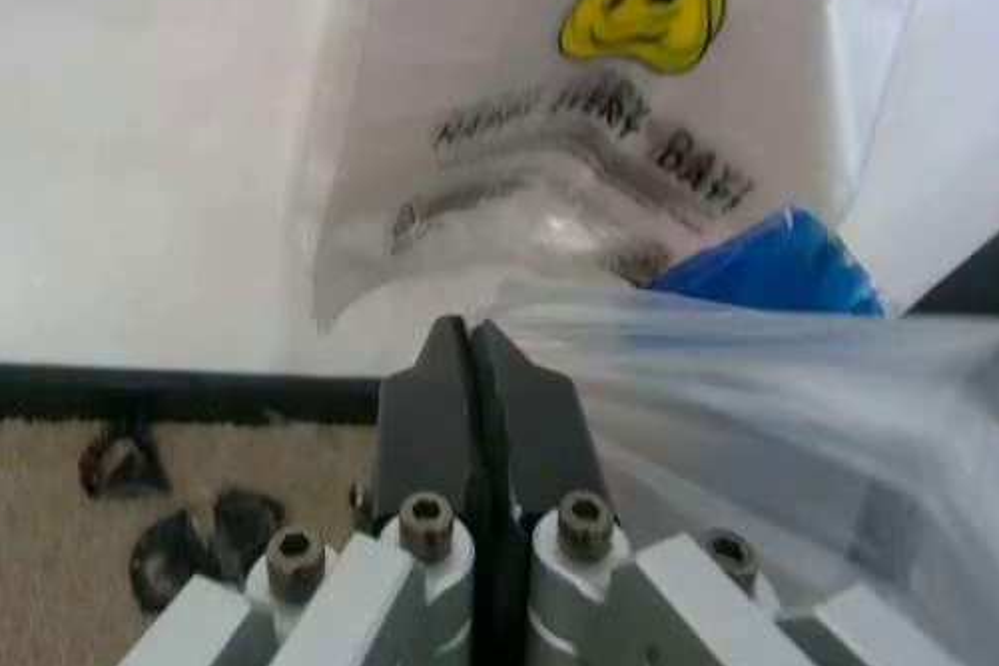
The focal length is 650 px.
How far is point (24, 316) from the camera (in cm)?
42.9
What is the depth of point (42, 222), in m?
0.380
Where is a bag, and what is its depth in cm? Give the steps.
Location: (597, 70)
Edge pixels: (322, 97), (880, 97)
Apparent size = 880 - 322 = 558 px
Real size ~ 29.4 cm
Depth = focal length * real size / apparent size = 650 * 29.4 / 558 = 34.2 cm
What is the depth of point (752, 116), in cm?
35.2
